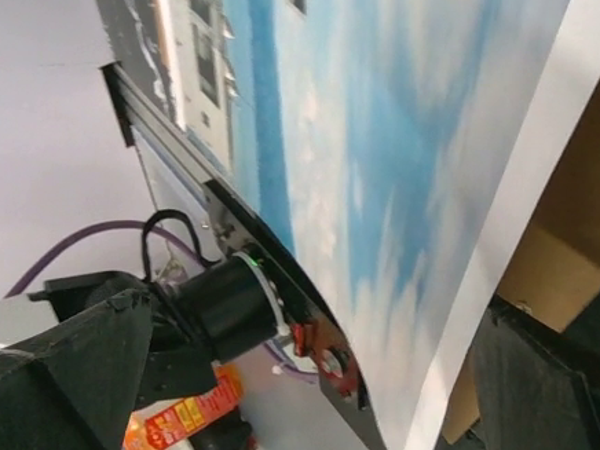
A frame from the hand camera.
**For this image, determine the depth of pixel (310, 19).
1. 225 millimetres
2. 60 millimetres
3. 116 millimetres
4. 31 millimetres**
1. 225 millimetres

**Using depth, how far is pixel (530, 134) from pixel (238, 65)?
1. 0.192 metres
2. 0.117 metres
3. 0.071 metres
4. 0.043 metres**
1. 0.192 metres

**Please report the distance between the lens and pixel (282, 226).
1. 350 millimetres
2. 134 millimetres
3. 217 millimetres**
1. 350 millimetres

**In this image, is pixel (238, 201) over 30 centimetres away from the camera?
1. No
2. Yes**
2. Yes

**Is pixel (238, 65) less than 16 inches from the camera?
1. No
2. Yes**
2. Yes

